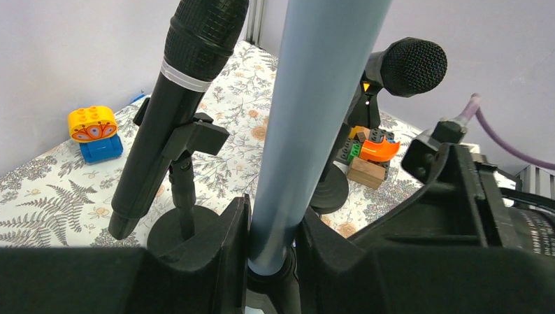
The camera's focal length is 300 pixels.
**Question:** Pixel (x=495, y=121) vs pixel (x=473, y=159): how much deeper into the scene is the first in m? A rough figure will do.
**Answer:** 0.43 meters.

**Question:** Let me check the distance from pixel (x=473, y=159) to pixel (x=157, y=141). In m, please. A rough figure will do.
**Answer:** 0.22 meters.

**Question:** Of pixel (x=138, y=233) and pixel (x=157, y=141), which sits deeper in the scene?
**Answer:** Pixel (x=138, y=233).

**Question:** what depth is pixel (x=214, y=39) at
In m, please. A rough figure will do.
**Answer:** 0.20 meters.

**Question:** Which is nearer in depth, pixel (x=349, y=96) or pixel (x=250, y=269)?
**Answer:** Pixel (x=349, y=96).

